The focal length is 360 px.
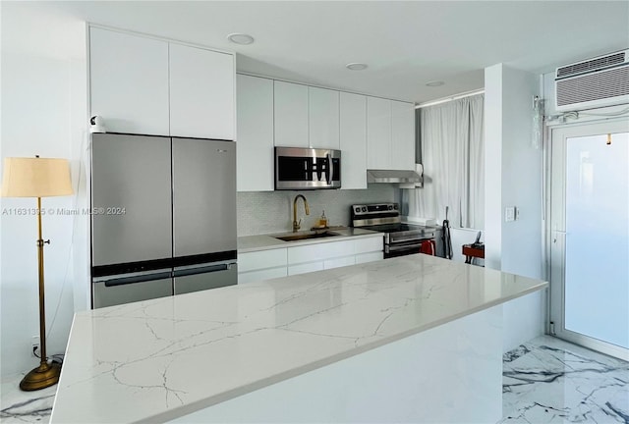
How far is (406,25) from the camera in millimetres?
2301

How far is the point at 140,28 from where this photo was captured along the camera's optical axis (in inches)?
92.7

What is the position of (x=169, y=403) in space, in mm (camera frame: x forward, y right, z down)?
(906, -361, 479)

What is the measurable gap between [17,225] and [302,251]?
229 cm

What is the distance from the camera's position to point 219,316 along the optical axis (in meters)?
1.49

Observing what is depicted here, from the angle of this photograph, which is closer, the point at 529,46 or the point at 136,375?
the point at 136,375

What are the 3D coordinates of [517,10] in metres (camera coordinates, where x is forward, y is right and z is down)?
(2.11, 1.18, -1.17)

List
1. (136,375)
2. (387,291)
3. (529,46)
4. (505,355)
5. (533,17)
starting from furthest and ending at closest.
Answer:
(505,355) > (529,46) > (533,17) > (387,291) > (136,375)

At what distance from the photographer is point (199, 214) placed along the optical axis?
2.62 meters

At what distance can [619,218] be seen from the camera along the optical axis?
3070 millimetres

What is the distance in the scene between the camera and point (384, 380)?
1554 millimetres

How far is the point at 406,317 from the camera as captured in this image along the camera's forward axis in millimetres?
1444

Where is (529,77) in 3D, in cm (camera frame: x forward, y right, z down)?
(330, 195, -123)

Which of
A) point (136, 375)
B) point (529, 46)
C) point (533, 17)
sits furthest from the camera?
point (529, 46)

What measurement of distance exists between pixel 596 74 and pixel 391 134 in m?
2.02

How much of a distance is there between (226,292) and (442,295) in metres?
1.04

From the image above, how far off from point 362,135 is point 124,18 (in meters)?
2.62

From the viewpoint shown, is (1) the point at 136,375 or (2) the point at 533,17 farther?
(2) the point at 533,17

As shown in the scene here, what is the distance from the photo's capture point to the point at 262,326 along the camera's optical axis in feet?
4.55

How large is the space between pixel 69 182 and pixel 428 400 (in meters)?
2.83

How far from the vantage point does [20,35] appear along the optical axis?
2.45 metres

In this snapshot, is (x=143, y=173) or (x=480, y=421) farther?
(x=143, y=173)

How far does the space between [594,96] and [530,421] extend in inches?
97.6
